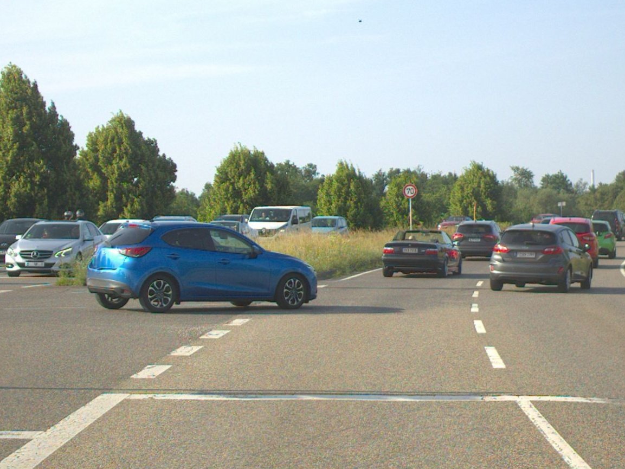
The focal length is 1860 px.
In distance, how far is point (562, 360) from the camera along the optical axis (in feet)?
66.8

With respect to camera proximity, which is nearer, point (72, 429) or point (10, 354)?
point (72, 429)

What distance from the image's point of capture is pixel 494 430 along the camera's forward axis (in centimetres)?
1356

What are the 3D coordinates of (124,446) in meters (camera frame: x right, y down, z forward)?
(-1.28, 1.43, 12.63)

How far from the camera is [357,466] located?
1159 centimetres

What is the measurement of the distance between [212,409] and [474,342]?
27.8 feet

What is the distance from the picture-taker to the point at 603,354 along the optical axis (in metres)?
21.5

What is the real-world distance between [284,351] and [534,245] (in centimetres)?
1811

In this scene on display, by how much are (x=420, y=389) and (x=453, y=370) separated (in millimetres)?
2025

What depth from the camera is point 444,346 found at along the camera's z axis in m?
22.4

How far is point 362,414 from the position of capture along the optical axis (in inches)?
580

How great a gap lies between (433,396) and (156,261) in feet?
45.5

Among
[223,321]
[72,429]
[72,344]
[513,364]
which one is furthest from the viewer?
[223,321]

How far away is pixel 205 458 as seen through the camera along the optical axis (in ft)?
39.2

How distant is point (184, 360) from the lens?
1992cm

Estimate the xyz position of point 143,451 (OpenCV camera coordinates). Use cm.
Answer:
(-112, 144, 1235)

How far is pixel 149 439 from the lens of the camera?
12.9 metres

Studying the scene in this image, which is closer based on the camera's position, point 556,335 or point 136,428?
point 136,428

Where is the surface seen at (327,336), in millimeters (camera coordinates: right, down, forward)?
(195, 1307, 23899)

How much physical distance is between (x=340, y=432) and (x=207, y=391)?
3.30m

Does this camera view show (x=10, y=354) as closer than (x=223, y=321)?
Yes

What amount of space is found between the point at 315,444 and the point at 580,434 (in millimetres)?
2076

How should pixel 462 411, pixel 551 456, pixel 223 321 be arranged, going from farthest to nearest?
pixel 223 321 → pixel 462 411 → pixel 551 456
